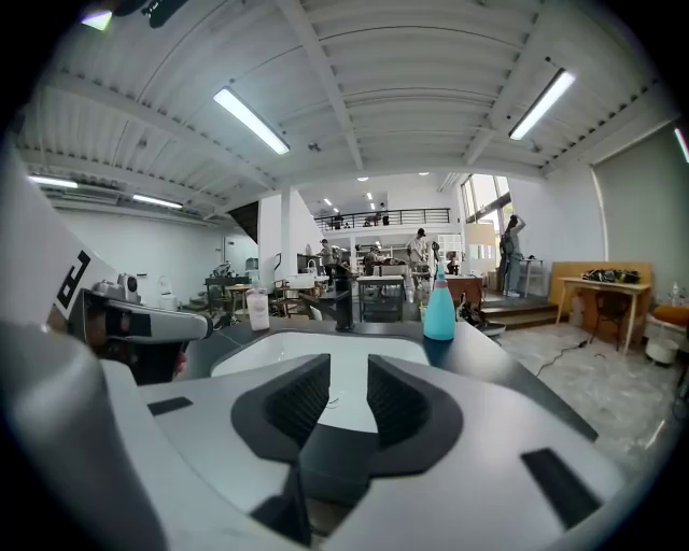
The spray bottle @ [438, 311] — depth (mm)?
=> 383
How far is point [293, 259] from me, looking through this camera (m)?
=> 3.221
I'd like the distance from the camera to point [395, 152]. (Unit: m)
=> 2.405
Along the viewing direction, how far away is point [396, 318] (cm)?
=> 276.5
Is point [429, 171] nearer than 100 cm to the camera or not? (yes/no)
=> no
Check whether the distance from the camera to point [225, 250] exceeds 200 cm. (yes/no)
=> yes
